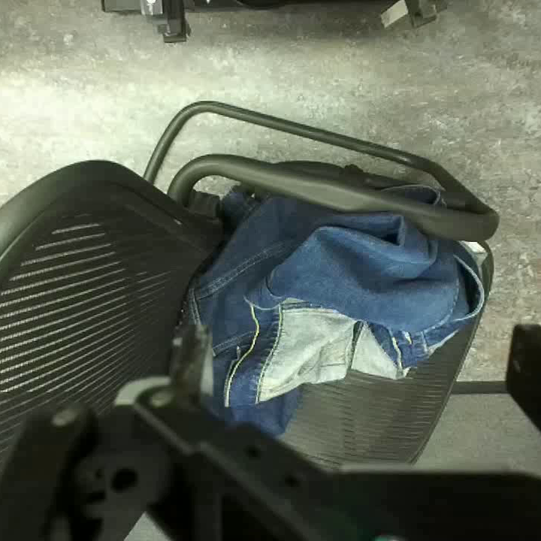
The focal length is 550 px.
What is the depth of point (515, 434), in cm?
144.7
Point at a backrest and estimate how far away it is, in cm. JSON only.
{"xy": [49, 321], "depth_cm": 42.4}
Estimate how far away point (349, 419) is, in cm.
98.6
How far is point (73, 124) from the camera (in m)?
1.20
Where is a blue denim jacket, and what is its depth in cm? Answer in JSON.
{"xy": [330, 294], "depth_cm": 55.8}
